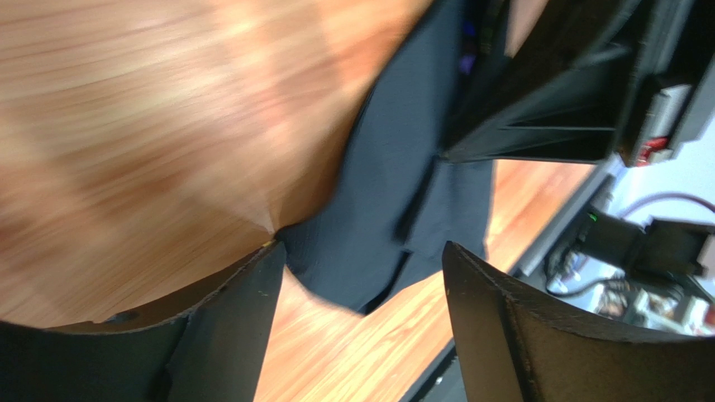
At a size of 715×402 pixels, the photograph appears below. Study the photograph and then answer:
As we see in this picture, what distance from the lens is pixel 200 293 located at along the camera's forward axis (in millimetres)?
89

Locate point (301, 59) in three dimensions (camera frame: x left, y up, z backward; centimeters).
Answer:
(2.2, 5.2, -13.0)

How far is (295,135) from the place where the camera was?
139mm

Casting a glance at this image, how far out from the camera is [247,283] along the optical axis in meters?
0.104

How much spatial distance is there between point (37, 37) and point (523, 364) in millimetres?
128

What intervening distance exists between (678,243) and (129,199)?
512 millimetres

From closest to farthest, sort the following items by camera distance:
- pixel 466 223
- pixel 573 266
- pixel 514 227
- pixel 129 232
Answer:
pixel 129 232
pixel 466 223
pixel 514 227
pixel 573 266

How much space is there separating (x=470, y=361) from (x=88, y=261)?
4.58 inches

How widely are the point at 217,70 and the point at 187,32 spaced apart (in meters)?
0.013

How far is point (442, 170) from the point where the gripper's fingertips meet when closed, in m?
0.084

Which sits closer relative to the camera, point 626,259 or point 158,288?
point 158,288

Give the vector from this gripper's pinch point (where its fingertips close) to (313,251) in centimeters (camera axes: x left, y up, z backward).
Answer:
(2.1, -0.2, -1.4)

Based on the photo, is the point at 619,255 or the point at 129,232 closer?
the point at 129,232

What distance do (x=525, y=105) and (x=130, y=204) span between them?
0.160 m

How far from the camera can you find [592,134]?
17.8 cm

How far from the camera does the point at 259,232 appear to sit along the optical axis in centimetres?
14.4

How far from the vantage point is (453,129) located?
199 millimetres

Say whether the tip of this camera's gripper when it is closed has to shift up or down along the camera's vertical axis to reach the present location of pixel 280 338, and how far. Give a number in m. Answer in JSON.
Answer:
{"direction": "down", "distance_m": 0.045}

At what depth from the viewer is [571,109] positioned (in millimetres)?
169

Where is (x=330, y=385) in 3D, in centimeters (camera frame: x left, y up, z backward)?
(1.9, -10.9, -21.8)

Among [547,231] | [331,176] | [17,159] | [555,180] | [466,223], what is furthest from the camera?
[547,231]

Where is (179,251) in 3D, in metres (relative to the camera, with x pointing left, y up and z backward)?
(0.063, -0.016, -0.123)

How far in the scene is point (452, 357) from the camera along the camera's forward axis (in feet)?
1.136

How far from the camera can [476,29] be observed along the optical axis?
0.625 ft

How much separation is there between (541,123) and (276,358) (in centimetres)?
17.2

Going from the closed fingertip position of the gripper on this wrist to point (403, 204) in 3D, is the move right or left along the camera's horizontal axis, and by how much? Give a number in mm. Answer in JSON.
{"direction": "right", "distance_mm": 23}

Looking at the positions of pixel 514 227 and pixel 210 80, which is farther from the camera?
pixel 514 227
